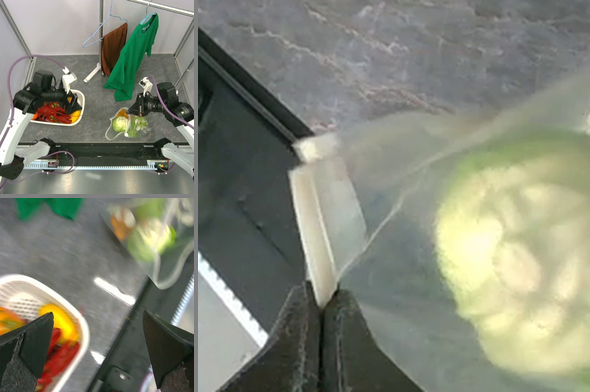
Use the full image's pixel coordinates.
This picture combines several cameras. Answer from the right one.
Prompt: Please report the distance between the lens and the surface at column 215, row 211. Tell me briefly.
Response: The surface at column 215, row 211 is at a depth of 0.527 m.

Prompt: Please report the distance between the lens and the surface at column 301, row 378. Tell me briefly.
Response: The surface at column 301, row 378 is at a depth of 0.095 m.

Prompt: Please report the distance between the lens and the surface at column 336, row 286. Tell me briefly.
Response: The surface at column 336, row 286 is at a depth of 0.135 m.

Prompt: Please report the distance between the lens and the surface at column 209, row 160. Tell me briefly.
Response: The surface at column 209, row 160 is at a depth of 0.532 m.

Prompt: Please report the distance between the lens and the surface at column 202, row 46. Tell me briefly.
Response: The surface at column 202, row 46 is at a depth of 0.543 m.

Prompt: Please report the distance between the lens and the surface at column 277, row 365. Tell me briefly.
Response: The surface at column 277, row 365 is at a depth of 0.099 m.

